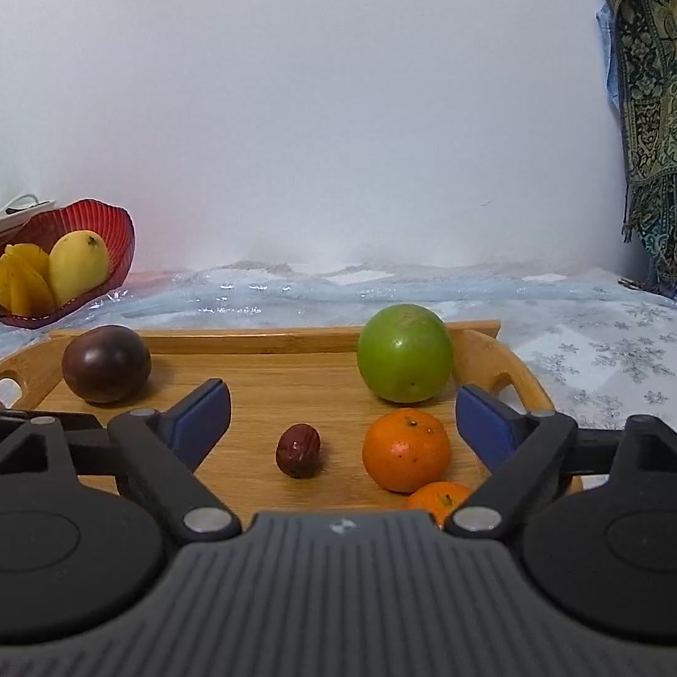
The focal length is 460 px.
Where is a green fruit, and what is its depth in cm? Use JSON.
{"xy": [403, 346], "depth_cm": 25.2}
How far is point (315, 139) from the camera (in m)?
0.641
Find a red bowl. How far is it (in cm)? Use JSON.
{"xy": [87, 215], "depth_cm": 57.1}
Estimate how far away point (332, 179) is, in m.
0.658
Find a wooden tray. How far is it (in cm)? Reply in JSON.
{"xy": [286, 377], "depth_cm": 31.0}
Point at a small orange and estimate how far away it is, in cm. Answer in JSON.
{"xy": [406, 447], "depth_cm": 19.6}
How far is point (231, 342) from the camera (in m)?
0.342
